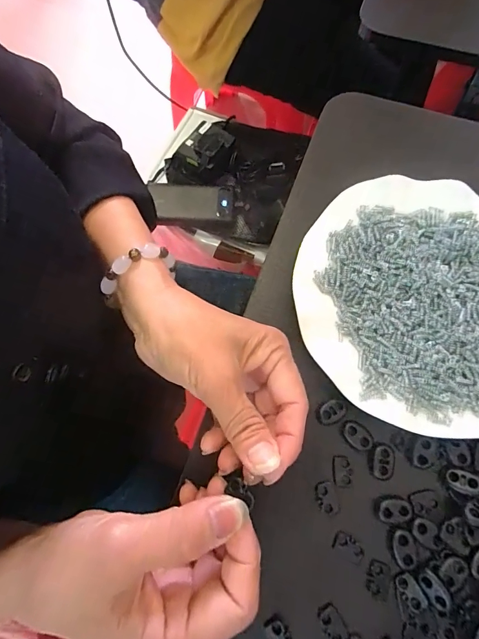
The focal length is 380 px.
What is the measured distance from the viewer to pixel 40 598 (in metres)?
0.19

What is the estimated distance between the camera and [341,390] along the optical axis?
265 mm

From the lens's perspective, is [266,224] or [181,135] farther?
[181,135]

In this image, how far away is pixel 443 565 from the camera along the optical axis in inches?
10.13

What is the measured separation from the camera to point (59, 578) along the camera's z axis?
192 millimetres

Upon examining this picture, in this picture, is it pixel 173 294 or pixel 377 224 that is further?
pixel 377 224

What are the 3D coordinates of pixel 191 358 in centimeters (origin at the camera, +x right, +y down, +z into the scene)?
(-2.7, 1.8, 21.5)

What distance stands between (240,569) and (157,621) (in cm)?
4.2

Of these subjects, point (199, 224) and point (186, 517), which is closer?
point (186, 517)

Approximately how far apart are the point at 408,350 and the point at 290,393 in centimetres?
9.7

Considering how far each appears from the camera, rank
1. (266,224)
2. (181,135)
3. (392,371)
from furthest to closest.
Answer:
(181,135) → (266,224) → (392,371)

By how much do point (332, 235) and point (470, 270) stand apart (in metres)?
0.10

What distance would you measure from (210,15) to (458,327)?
0.62 meters

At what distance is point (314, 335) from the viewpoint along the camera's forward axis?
274 millimetres

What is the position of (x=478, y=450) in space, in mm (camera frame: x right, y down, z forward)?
(157, 81, 270)

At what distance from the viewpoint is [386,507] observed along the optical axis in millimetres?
264

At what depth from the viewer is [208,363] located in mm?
215

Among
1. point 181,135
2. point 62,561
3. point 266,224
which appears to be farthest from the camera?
point 181,135

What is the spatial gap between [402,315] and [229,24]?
1.839ft

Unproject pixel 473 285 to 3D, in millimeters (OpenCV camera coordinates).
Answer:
(165, -28, 271)

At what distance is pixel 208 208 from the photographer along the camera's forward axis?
629 mm

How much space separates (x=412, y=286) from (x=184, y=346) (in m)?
0.17

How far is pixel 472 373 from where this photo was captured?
259 mm
